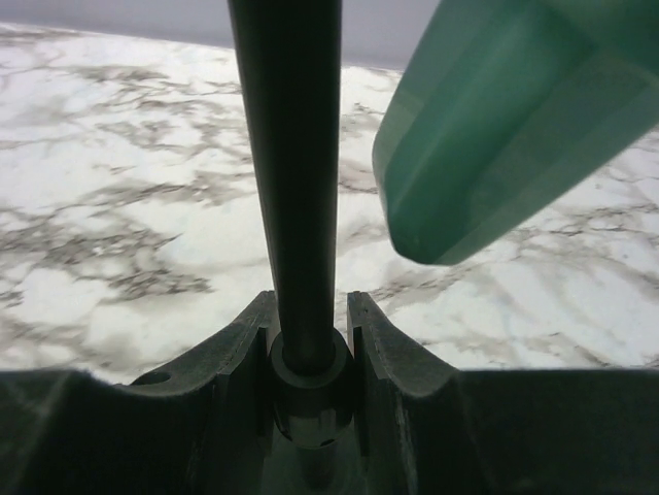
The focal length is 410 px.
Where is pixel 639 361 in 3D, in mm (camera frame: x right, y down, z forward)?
(212, 77, 275)

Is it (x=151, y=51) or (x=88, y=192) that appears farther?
(x=151, y=51)

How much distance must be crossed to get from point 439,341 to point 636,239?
0.219m

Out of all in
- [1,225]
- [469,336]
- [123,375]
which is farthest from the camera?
[1,225]

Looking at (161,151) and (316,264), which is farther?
(161,151)

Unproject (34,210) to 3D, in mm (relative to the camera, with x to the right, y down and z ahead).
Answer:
(-229, -30, 307)

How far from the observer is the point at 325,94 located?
0.044 metres

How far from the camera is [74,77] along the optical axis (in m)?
0.416

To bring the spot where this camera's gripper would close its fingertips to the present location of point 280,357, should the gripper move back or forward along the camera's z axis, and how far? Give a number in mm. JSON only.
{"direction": "back", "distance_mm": 46}

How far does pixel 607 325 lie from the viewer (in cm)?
29.1

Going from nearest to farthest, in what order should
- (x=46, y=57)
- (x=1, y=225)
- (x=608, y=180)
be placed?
(x=1, y=225) → (x=608, y=180) → (x=46, y=57)

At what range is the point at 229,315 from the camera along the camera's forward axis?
10.60 inches

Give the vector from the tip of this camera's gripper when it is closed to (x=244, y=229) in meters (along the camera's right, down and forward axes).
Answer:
(-0.062, -0.035, 0.165)

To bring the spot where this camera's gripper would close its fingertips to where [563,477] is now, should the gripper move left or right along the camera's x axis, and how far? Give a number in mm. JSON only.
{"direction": "right", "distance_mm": 23}

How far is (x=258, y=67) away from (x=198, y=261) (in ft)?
0.880

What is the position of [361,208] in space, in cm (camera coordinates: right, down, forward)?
(2.5, -3.4, 33.9)

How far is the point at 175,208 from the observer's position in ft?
1.054

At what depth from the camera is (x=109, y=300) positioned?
0.268 m

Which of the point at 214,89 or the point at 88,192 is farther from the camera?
the point at 214,89

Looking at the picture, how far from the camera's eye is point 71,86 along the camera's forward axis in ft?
1.335

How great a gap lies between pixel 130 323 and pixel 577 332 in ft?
1.005

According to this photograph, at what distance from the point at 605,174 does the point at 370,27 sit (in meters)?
0.297

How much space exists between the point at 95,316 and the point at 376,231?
8.20 inches

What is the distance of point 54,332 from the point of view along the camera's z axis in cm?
25.1

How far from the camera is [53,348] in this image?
24.5cm

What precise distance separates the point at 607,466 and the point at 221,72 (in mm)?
489

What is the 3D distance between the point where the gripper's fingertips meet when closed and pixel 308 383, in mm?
55
